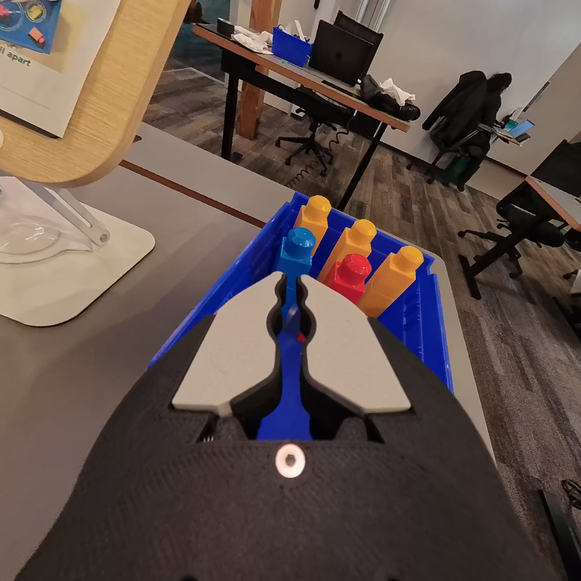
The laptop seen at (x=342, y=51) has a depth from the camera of 1380 millimeters.
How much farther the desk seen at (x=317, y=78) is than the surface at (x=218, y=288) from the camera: 1118 millimeters.
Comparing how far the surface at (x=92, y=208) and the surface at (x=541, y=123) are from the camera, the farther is the surface at (x=541, y=123).
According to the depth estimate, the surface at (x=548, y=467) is 1203 millimeters from the camera.
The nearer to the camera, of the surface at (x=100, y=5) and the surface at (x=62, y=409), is the surface at (x=100, y=5).
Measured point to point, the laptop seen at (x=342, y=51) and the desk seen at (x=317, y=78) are 263 millimeters apart.
